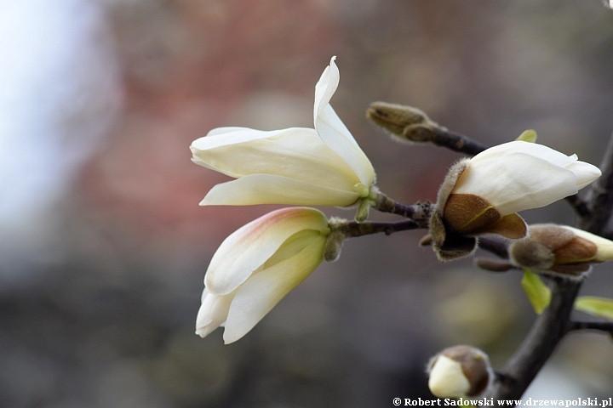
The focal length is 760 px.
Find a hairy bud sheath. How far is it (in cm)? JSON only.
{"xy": [403, 121], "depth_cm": 27.7}
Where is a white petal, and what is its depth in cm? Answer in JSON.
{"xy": [276, 156], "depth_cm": 22.5}
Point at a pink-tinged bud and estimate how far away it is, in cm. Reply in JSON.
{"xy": [260, 269], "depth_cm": 23.3}
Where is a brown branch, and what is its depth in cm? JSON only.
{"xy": [376, 228], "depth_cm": 23.9}
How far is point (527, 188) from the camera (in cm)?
20.7
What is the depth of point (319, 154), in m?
0.227
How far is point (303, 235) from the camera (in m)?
0.240
